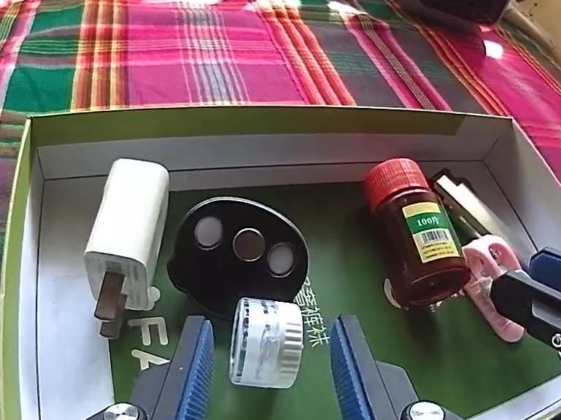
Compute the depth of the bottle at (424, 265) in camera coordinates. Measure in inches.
6 in
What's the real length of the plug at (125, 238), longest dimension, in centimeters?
6 cm
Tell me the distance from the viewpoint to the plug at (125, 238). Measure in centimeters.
13 cm
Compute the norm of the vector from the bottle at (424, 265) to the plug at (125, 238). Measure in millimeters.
103 mm
